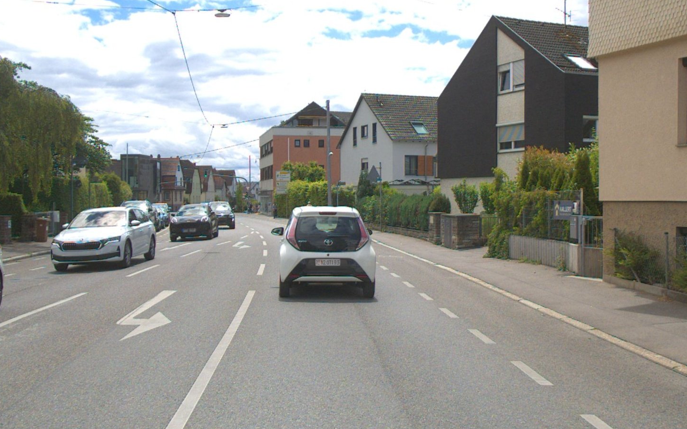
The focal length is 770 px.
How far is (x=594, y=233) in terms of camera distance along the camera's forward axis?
1590 cm

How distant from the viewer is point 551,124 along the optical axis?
34522mm

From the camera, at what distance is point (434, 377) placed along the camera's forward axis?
6958 mm

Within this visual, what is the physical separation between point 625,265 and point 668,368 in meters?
6.58

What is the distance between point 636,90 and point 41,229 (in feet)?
84.0

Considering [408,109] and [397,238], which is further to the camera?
[408,109]

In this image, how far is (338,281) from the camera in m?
12.0

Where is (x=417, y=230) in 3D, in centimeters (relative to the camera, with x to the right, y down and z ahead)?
(322, 67, 3362)

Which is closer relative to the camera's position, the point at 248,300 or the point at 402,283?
the point at 248,300

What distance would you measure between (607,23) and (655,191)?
3.07 m

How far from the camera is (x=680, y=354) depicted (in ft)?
25.8

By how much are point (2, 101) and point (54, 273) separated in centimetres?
1304

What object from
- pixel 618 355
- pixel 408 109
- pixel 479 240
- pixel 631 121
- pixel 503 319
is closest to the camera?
pixel 618 355

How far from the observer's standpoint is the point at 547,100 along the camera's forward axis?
3479cm

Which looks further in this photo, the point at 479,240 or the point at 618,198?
the point at 479,240

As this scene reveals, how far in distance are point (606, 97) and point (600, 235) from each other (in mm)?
3118

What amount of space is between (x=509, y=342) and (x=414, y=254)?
1520cm

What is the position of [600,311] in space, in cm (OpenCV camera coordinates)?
(364, 131, 1088)

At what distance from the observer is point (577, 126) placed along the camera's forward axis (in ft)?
112

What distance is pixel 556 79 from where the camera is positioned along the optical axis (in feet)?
112

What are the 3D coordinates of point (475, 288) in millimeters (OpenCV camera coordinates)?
(2502, 1330, 14522)

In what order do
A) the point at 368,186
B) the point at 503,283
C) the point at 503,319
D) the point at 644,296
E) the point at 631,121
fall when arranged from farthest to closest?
1. the point at 368,186
2. the point at 503,283
3. the point at 631,121
4. the point at 644,296
5. the point at 503,319

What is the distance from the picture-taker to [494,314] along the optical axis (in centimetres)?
1109
